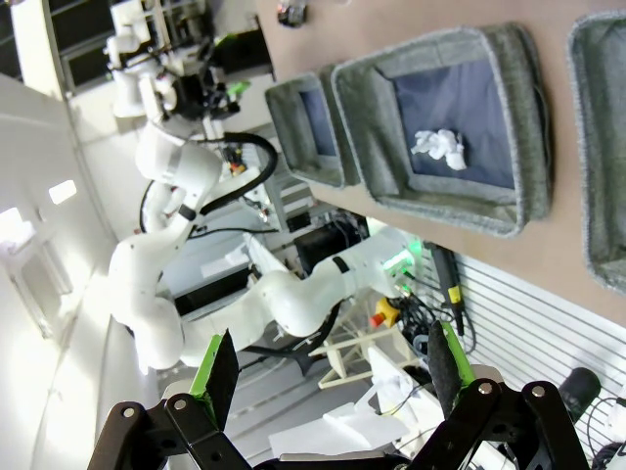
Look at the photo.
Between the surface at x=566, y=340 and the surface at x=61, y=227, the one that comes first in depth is the surface at x=566, y=340.
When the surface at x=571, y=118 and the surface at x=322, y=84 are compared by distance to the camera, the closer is the surface at x=571, y=118.
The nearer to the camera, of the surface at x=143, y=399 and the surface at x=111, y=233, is the surface at x=143, y=399.
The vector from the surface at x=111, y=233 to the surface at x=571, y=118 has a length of 259.2 inches.
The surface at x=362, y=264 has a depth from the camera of 35.3 inches.
